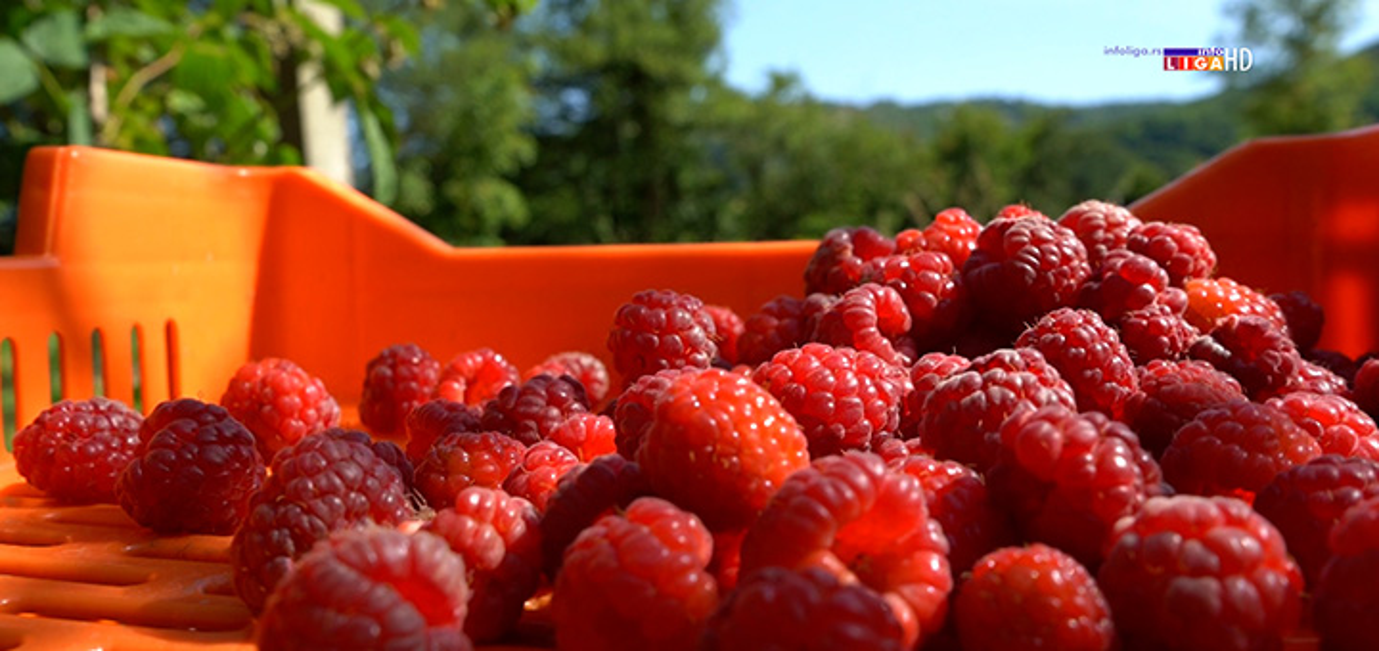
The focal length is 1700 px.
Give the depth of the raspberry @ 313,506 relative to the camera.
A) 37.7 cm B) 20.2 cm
B)
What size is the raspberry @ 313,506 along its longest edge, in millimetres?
22 mm.
